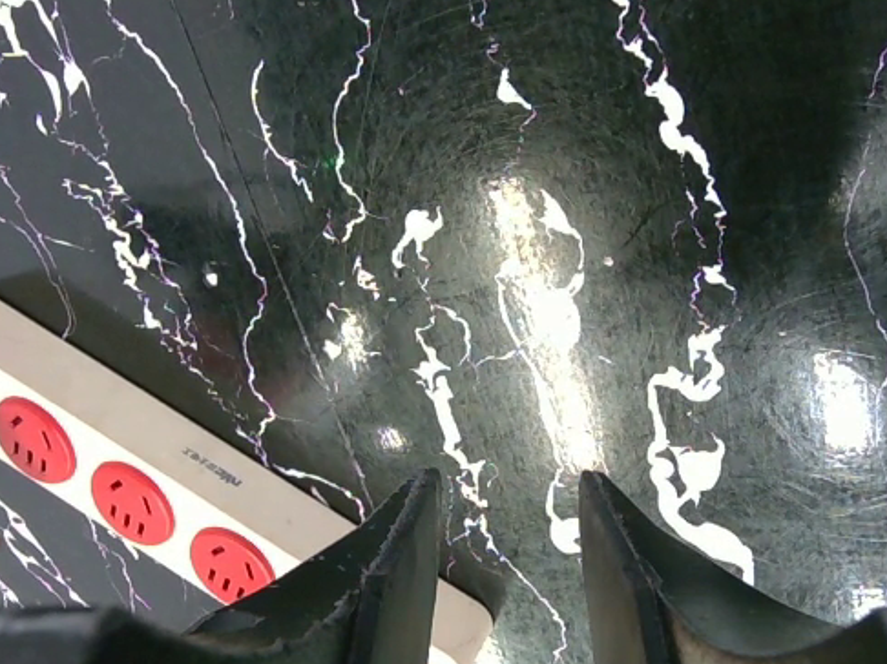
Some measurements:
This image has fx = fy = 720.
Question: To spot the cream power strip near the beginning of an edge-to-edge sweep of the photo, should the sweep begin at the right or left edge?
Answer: Left.

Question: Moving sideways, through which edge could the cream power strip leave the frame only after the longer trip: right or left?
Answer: Right.

